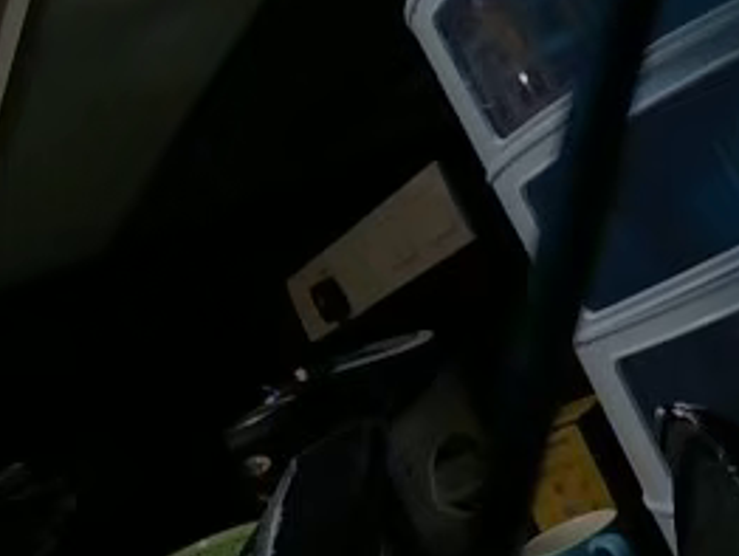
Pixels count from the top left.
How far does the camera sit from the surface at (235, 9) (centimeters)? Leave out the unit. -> 80.8
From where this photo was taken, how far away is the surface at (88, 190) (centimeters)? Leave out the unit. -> 105.6
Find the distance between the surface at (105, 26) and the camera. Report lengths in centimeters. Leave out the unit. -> 74.2
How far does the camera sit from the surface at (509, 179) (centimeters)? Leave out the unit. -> 56.3
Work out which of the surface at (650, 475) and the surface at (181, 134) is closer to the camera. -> surface at (650, 475)
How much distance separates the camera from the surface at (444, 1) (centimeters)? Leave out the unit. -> 55.8
